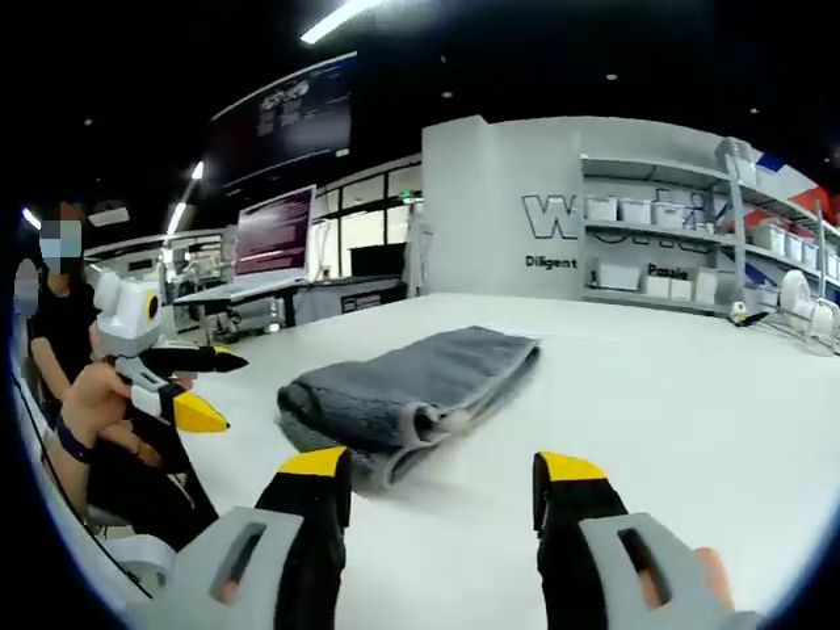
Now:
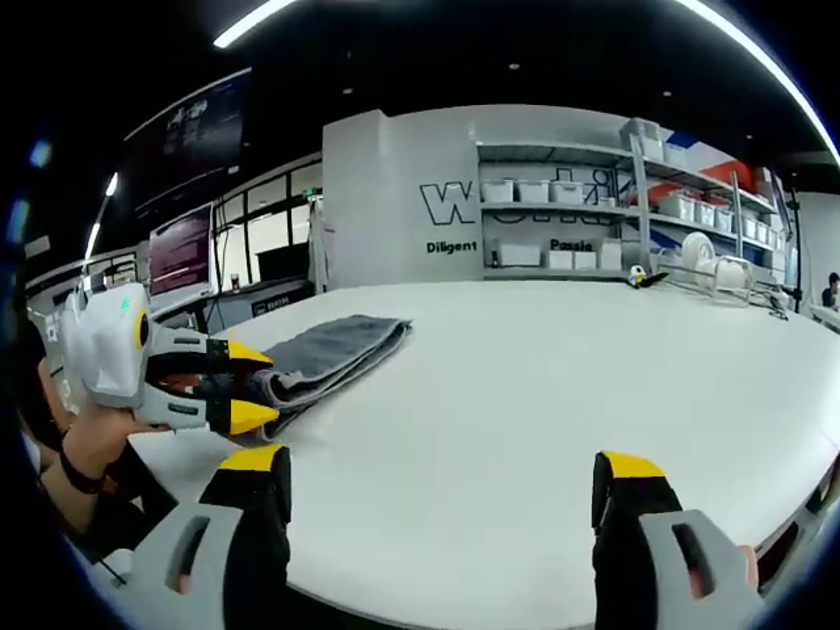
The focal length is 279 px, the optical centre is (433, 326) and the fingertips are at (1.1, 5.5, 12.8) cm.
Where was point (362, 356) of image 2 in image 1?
[504, 380]
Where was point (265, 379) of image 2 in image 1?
[406, 412]
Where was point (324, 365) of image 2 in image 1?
[463, 388]
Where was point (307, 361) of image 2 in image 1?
[442, 381]
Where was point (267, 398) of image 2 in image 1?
[400, 434]
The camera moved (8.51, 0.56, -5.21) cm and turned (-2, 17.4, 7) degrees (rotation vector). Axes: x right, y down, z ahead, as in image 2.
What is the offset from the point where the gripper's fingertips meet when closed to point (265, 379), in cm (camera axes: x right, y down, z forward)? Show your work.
Match in image 1: (406, 412)
Lens distortion: too large to triangulate
Depth by eye ≈ 20.6 cm
Right of the camera ≈ -14.5 cm
Down from the camera ≈ 4.6 cm
Offset = (right, down, depth) - fingertips = (-14.5, 4.6, 20.6) - (1.1, 5.5, 12.8) = (-15.6, -0.9, 7.8) cm
If I closed now, would that point be between the fingertips? no
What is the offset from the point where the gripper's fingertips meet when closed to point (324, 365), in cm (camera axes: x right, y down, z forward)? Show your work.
Match in image 1: (463, 388)
Lens distortion: too large to triangulate
Depth by eye ≈ 32.0 cm
Right of the camera ≈ -13.3 cm
Down from the camera ≈ 4.7 cm
Offset = (right, down, depth) - fingertips = (-13.3, 4.7, 32.0) - (1.1, 5.5, 12.8) = (-14.4, -0.8, 19.2) cm
If I closed now, would that point be between the fingertips? no
